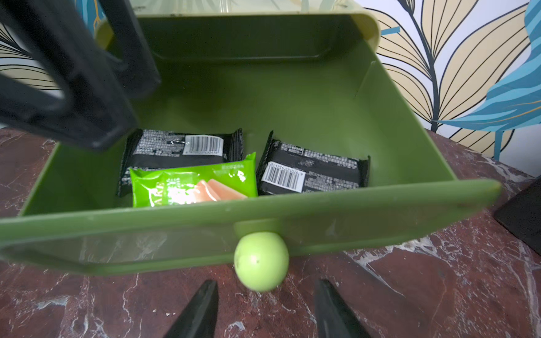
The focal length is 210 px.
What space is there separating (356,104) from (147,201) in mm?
169

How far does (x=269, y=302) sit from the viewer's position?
227mm

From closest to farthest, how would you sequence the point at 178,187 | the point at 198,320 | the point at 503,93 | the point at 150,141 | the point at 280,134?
the point at 198,320 < the point at 178,187 < the point at 150,141 < the point at 280,134 < the point at 503,93

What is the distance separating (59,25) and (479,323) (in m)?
0.369

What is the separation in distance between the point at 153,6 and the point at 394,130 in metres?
0.177

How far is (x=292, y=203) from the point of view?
71mm

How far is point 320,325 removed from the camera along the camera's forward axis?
88 millimetres

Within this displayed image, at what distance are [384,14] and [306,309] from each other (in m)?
0.504

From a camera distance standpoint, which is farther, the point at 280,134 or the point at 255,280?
the point at 280,134

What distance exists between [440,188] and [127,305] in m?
0.290

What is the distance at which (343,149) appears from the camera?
16.6cm

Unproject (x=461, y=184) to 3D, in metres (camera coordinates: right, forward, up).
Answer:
(0.068, 0.076, -0.005)

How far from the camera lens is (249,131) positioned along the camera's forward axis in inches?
6.80

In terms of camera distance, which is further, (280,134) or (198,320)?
(280,134)

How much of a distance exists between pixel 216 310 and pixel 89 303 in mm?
225

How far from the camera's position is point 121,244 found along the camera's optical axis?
0.263 ft

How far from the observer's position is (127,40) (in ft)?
0.282

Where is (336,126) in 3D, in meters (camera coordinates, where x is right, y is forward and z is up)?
(0.055, 0.178, 0.033)

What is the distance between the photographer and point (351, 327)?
6.6 cm

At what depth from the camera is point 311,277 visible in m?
0.246

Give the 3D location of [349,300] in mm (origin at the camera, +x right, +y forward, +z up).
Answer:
(88, 232, -137)

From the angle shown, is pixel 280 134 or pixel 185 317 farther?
pixel 280 134

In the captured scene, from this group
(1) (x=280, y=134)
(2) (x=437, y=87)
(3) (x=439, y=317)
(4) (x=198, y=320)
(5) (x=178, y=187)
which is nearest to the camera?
(4) (x=198, y=320)
